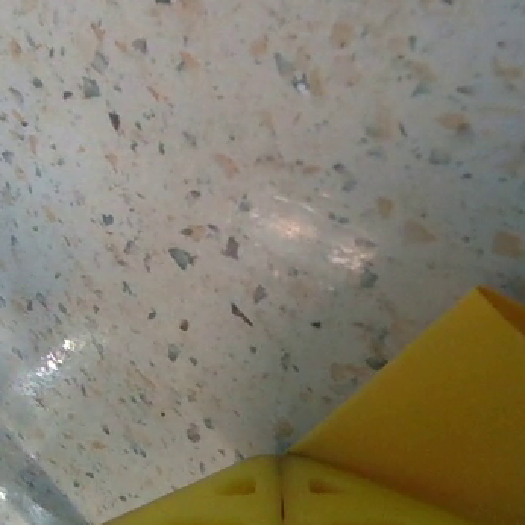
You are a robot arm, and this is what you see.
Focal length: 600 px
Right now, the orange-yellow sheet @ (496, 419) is 4.0 centimetres from the gripper tips.
